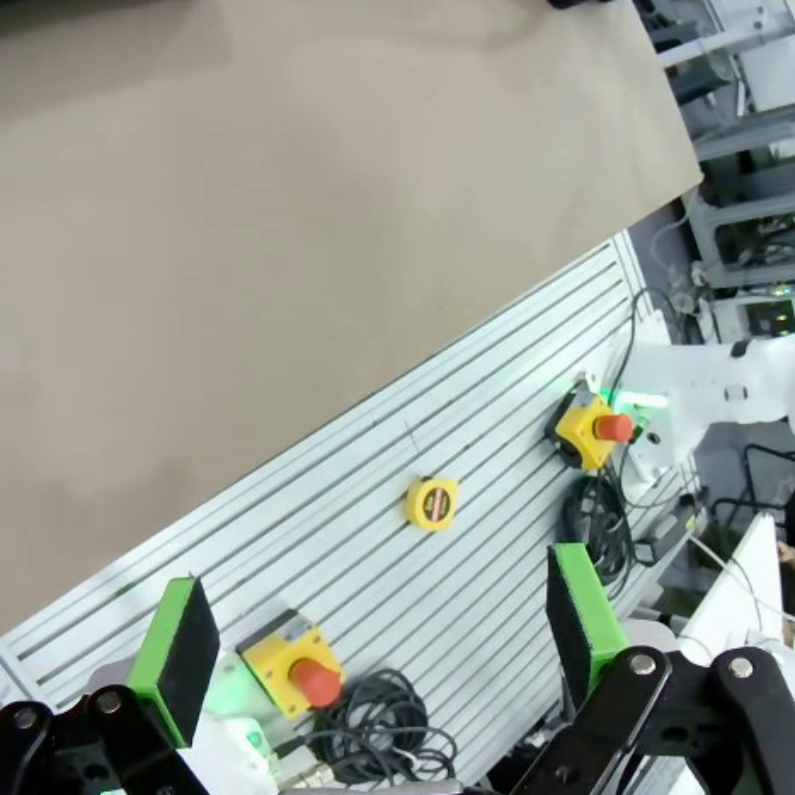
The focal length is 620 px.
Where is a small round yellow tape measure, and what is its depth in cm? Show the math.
Location: (433, 497)
Edges: (431, 479), (431, 530)
Size in pixels = 530 - 479 = 51 px
True size: about 5.8 cm
Depth = focal length * true size / size in pixels = 620 * 5.8 / 51 = 70.5 cm
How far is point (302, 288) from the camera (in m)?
0.467
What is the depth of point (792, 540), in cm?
236.8
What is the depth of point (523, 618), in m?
0.807
